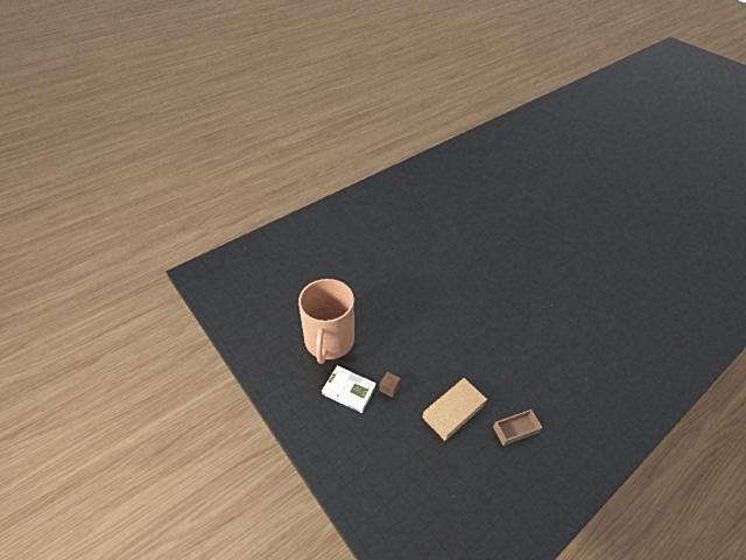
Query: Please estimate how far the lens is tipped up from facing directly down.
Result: Approx. 41 deg.
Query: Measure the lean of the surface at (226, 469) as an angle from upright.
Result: Approx. 90 deg.
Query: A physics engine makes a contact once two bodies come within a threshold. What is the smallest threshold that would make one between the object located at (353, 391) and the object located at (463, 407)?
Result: Approx. 0.092m.
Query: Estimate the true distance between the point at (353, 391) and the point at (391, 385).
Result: Approx. 0.063m.
